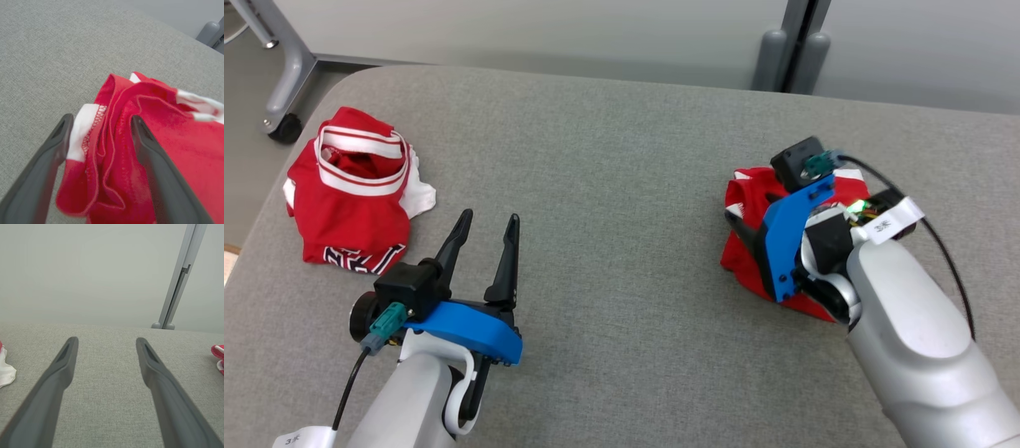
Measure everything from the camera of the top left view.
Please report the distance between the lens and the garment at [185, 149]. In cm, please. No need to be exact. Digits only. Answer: 12
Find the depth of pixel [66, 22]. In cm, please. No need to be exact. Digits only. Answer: 22
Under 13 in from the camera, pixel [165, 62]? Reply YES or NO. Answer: YES.
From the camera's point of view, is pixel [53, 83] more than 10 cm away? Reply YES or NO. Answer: YES.
